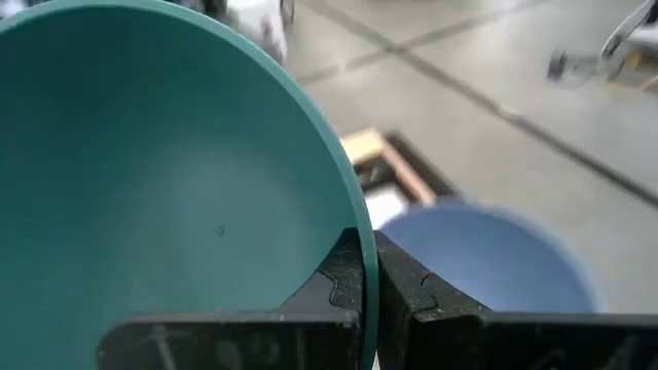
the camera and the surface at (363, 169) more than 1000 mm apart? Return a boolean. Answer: False
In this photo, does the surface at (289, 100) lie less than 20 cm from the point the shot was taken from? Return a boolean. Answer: True
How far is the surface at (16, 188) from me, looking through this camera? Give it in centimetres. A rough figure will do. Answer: The depth is 12 cm.
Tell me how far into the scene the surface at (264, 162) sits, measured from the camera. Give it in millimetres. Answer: 127 mm, roughly.
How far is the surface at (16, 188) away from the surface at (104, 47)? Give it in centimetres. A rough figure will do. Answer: Close to 6 cm.
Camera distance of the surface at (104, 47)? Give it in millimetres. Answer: About 104 mm from the camera.
